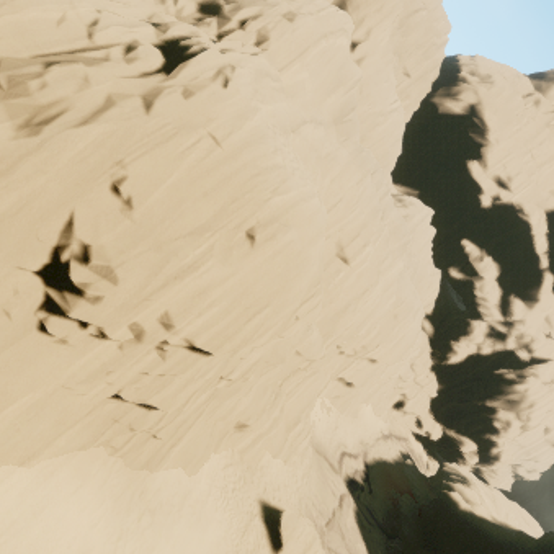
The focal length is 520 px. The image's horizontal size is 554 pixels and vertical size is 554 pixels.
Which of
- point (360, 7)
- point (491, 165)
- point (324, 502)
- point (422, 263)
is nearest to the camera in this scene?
point (324, 502)

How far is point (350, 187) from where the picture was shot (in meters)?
29.1

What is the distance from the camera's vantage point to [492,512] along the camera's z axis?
1496 inches

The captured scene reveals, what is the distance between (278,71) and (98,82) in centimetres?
870

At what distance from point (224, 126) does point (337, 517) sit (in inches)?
991

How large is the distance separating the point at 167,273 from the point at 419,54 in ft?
158

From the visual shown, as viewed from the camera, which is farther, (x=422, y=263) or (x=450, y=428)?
(x=450, y=428)

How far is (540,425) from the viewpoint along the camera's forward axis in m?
55.7

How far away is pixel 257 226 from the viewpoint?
51.8ft

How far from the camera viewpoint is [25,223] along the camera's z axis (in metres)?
12.9

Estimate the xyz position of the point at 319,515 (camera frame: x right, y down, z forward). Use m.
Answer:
(2.38, 13.69, 29.31)

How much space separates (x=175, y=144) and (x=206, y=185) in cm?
139

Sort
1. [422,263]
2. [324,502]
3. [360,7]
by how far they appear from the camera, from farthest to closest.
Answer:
[422,263], [360,7], [324,502]

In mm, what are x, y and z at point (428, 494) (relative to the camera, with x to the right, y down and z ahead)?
(12765, 18447, 43730)

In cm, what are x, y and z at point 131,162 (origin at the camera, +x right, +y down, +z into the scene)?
(-378, -292, 1355)

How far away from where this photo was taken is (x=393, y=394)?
173 feet

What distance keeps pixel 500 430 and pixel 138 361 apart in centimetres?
5142

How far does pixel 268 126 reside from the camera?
57.8ft

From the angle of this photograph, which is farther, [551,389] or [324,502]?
[551,389]

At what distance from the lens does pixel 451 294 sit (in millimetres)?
64807

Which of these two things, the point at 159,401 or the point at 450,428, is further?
the point at 450,428

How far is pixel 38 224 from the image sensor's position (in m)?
13.0

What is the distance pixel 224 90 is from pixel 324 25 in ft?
29.5
